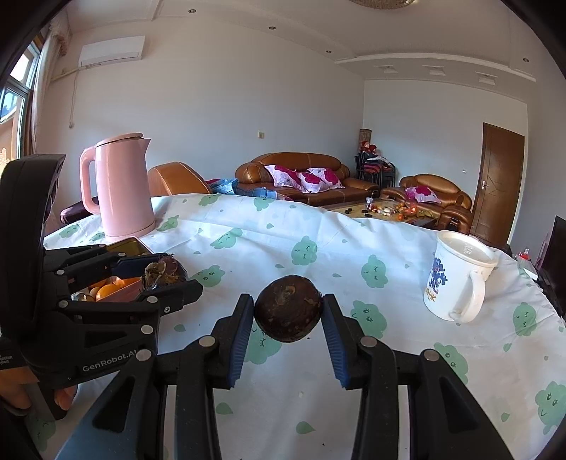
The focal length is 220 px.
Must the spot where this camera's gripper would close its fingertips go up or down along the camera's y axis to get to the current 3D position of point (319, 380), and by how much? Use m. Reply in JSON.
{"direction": "down", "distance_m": 0.080}

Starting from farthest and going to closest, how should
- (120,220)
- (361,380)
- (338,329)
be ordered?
(120,220) > (338,329) > (361,380)

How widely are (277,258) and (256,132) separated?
2855 millimetres

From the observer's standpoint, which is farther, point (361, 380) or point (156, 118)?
point (156, 118)

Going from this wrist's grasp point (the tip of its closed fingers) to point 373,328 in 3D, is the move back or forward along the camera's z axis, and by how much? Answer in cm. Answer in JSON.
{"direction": "forward", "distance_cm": 8.4}

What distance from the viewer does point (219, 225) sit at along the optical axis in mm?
422

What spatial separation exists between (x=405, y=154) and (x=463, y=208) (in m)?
1.626

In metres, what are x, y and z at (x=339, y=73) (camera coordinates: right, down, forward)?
(1.030, -3.278, 3.127)

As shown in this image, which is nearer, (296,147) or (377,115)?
(296,147)

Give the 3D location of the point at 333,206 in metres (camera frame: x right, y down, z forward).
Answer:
(0.570, -0.443, 2.519)

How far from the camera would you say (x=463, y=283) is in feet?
0.614

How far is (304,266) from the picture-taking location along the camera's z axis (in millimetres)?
332

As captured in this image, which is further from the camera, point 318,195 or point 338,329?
point 318,195

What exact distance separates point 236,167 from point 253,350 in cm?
283.1

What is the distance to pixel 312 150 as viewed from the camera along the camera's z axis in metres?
3.421

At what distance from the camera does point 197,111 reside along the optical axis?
2.105m

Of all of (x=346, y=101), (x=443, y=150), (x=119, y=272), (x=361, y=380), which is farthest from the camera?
(x=346, y=101)

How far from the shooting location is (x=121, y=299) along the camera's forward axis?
17.5 cm

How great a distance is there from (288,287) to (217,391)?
0.115 metres

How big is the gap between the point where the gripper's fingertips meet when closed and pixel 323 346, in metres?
0.096

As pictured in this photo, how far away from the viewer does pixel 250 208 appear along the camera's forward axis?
43.3 cm

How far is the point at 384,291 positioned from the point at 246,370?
21.2cm

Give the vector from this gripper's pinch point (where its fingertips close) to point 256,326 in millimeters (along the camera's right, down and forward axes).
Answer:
(-32, 51, 87)

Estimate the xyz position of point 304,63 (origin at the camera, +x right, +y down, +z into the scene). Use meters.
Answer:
(0.312, -2.959, 2.657)

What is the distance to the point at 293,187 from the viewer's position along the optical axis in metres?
2.432

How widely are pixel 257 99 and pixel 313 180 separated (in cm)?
142.0

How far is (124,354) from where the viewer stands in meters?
0.072
